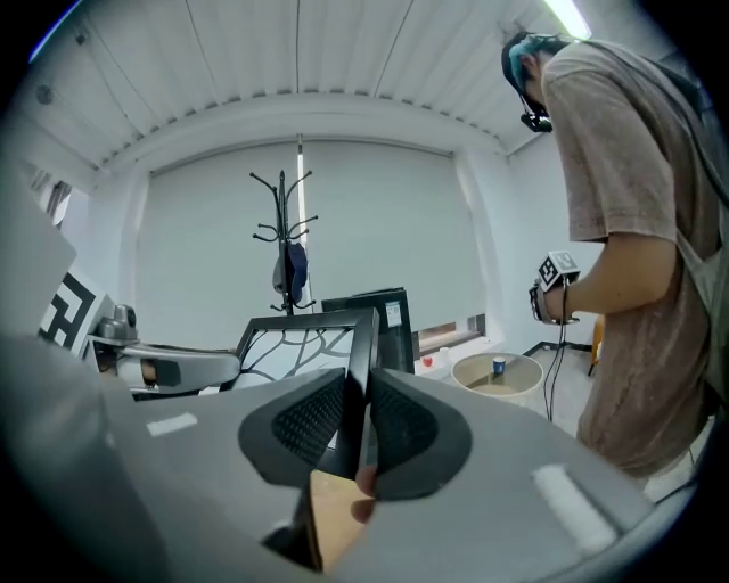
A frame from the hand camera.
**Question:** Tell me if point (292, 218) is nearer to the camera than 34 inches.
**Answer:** Nope.

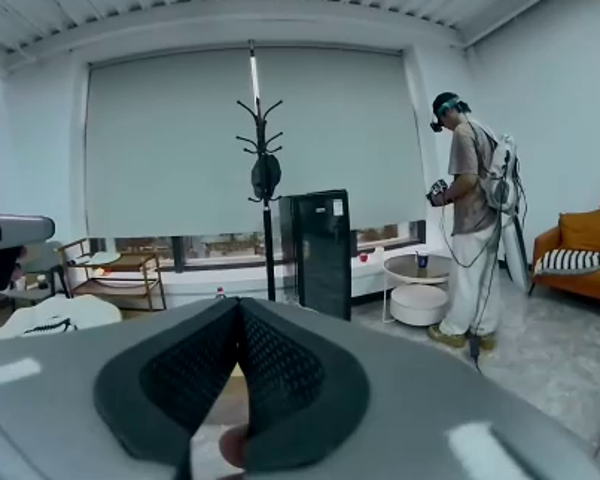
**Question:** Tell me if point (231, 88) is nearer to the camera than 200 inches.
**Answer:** Yep.

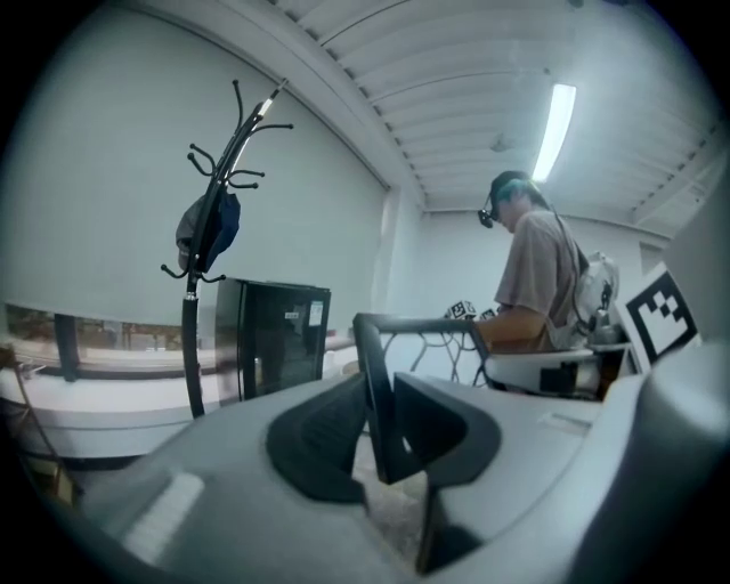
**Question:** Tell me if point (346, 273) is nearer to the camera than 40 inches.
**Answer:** Nope.

